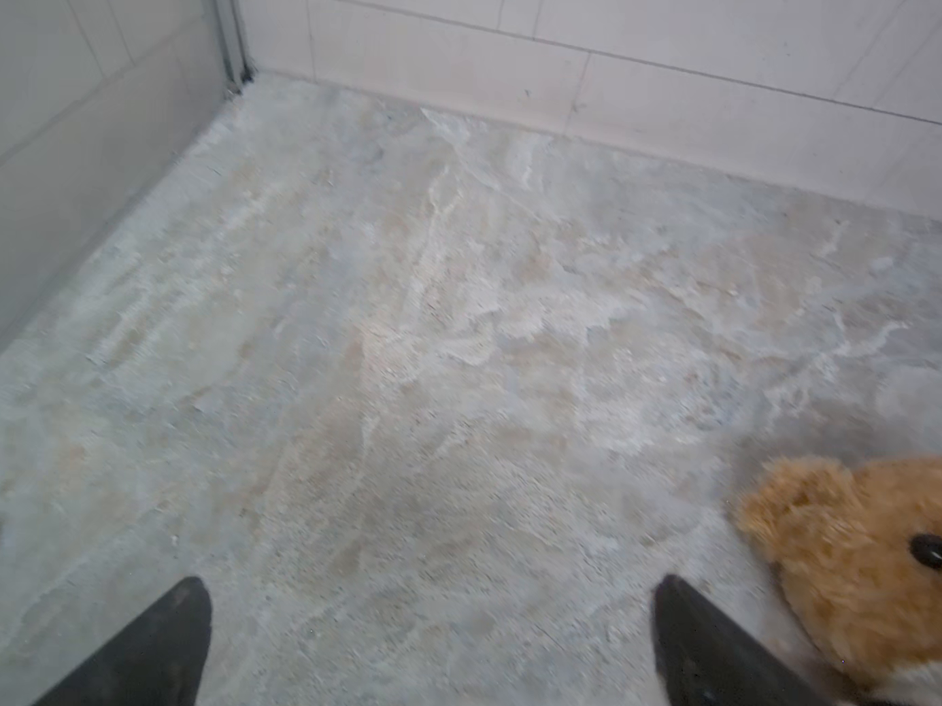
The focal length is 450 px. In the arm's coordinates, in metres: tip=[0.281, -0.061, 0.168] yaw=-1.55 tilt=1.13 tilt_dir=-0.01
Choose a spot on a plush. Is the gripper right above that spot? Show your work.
Plush: at (938, 560)
Where the gripper would land: (396, 670)
Gap right in the image: about 0.243 m
Gap up in the image: about 0.034 m
Image right, in the arm's axes = (cos(yaw), sin(yaw)) = (cos(-1.55), sin(-1.55)) = (0.021, -1.000)
Image up, in the arm's axes = (-sin(yaw), cos(yaw)) = (1.000, 0.021)
Move = gap right * image right + gap up * image up = 0.243 * (0.021, -1.000) + 0.034 * (1.000, 0.021) = (0.039, -0.242) m
New position = tip + move = (0.281, -0.061) + (0.039, -0.242) = (0.320, -0.303) m
Distance to move = sqrt(0.039^2 + (-0.242)^2) = 0.245 m
Lined up (within 0.02 m)? 0.245 >= 0.02, so no
